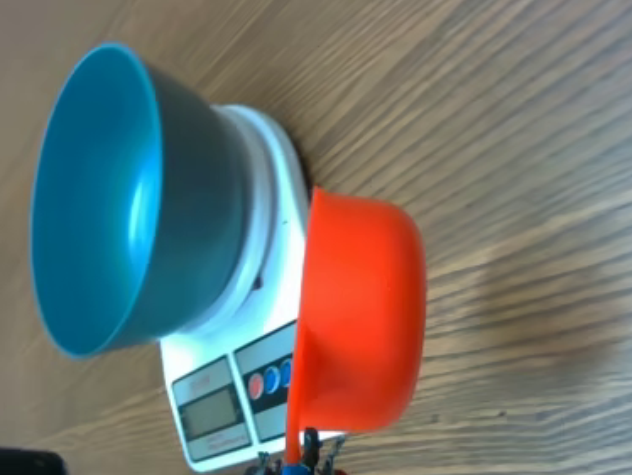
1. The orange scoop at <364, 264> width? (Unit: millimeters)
28 mm.
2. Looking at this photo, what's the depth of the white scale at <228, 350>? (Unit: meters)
0.331 m.
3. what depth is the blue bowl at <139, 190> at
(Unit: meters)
0.373 m.
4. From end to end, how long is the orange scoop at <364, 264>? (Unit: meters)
0.055 m.
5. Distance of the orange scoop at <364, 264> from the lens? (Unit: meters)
0.123 m.
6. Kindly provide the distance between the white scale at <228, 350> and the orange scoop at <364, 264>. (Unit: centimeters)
22.1 cm.
